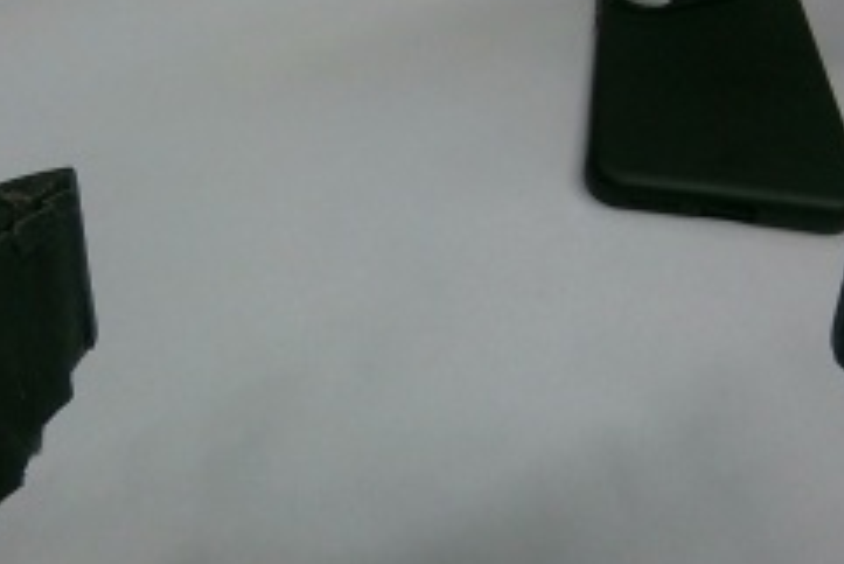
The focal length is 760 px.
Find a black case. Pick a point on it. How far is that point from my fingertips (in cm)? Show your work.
Where the fingertips would meet: at (457, 226), depth ≈ 11.4 cm
Black case: at (716, 85), depth ≈ 25.1 cm
Ahead = object depth - fingertip depth = 25.1 - 11.4 = 13.7 cm
Right of the fingertips ≈ 9.8 cm
Down from the fingertips ≈ -3.7 cm
Total distance = sqrt(ahead^2 + right^2 + down^2) = sqrt(13.7^2 + 9.8^2 + (-3.7)^2) = 17.2 cm
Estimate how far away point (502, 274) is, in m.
0.20
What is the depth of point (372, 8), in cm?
32.3
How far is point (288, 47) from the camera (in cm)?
30.2
